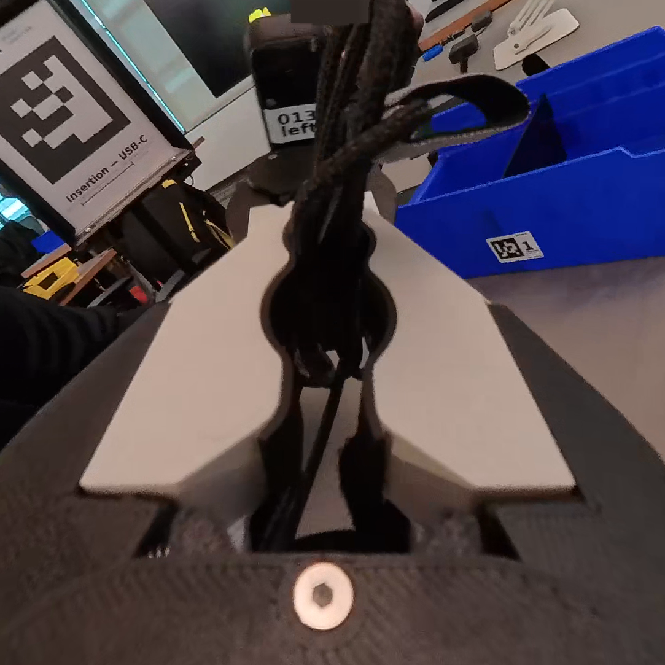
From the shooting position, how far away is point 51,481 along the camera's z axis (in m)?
0.067

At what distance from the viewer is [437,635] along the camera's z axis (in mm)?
52

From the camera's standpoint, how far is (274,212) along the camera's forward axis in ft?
0.864

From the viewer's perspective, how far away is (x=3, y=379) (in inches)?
16.30

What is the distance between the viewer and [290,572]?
0.184 ft

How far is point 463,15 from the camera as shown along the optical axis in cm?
144.2

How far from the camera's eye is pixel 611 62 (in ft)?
1.424

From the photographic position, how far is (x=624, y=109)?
0.457 meters
